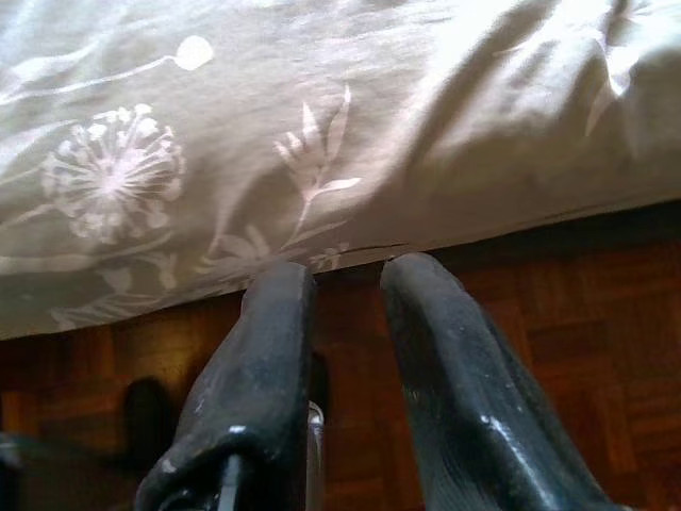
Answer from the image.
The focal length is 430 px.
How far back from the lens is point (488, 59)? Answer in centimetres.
27.1
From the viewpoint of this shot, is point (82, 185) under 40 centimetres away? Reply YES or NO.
YES
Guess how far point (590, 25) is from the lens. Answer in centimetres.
28.0
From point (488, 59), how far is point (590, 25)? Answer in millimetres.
78
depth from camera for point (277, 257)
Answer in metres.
0.293
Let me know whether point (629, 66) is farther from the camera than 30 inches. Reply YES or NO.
NO
